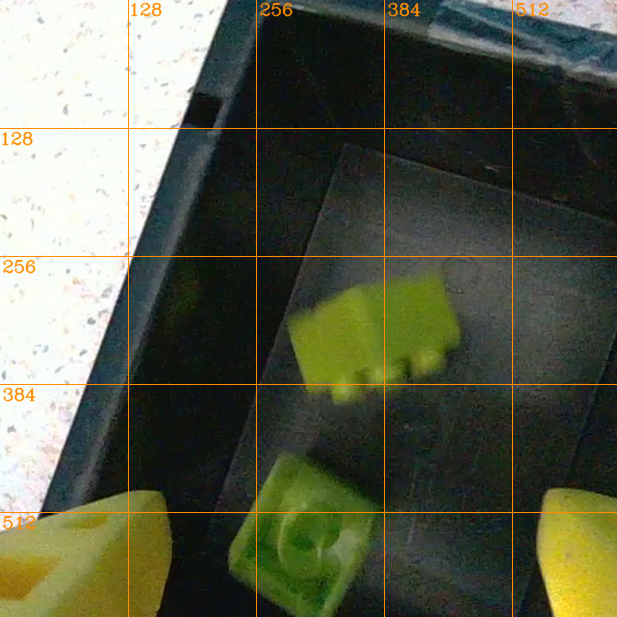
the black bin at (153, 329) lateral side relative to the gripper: left
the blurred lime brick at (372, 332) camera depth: 14.8 centimeters
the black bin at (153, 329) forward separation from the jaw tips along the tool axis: 3.3 centimeters
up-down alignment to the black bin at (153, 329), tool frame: up: 1.7 centimeters
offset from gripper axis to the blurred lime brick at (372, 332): right: 0.5 centimeters, then up: 0.0 centimeters
